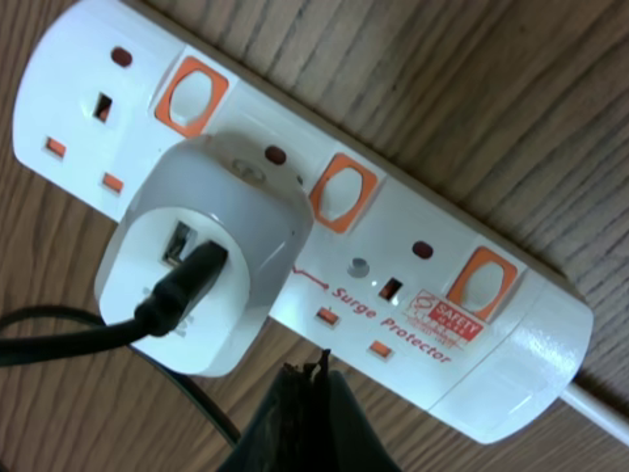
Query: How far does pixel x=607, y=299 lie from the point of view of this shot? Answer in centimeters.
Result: 15.4
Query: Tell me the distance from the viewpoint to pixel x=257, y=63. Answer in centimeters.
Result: 14.3
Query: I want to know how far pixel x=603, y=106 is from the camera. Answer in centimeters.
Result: 13.0
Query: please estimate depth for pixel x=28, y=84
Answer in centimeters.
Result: 13.2
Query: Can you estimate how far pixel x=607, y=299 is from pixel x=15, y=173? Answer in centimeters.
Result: 23.9
